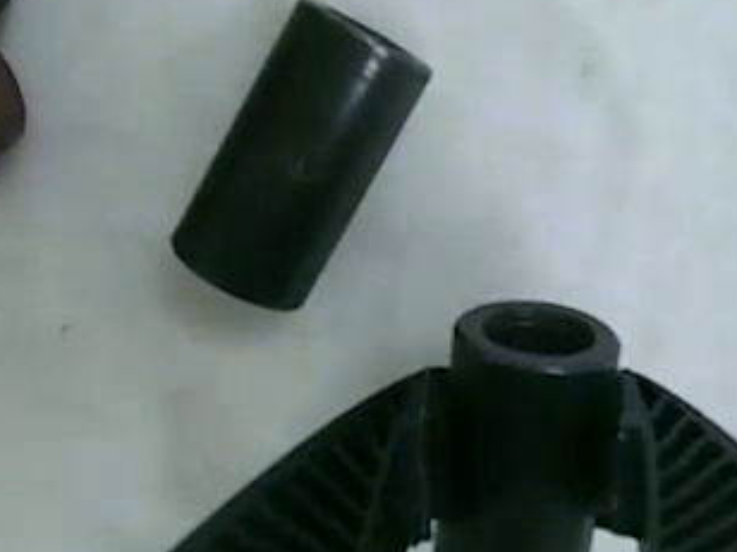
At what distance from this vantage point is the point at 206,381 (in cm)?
15.1

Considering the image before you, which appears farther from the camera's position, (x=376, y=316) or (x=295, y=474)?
(x=376, y=316)

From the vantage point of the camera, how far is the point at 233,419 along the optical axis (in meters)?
0.152

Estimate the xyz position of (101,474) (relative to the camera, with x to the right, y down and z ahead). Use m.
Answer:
(-0.036, 0.027, 0.156)

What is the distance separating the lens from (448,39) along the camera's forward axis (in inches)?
5.38

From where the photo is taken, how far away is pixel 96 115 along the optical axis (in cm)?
14.5

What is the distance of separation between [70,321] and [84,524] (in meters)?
0.029

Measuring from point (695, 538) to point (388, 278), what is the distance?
0.061 metres

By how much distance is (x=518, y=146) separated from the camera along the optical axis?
0.138 metres

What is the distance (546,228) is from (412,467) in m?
0.040

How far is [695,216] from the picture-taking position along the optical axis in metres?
0.137

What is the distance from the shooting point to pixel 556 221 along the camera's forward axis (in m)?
0.140

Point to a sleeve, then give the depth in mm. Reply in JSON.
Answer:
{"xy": [530, 503], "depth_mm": 118}

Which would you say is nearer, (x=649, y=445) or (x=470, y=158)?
(x=649, y=445)

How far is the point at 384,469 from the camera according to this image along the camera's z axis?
0.361 ft

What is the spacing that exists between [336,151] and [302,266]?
0.048 ft

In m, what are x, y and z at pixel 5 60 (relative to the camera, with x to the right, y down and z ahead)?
(-0.044, -0.026, 0.140)

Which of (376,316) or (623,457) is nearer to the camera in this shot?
(623,457)
